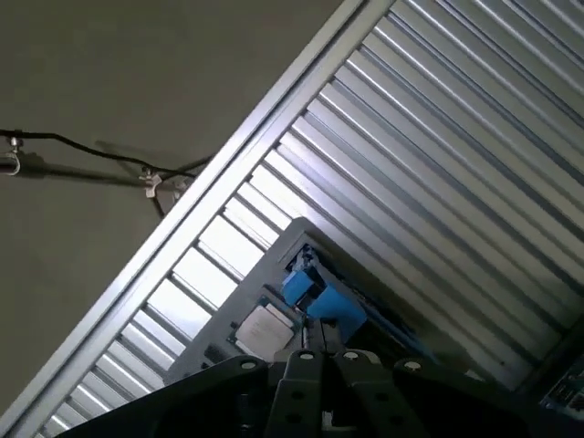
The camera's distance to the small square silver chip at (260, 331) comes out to 0.318 m.
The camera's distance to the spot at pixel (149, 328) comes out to 0.341 m.
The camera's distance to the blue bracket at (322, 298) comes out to 0.182 m.
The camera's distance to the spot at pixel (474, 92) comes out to 0.331 m.
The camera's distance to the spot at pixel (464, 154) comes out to 0.332 m.
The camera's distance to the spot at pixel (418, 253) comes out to 0.334 m.
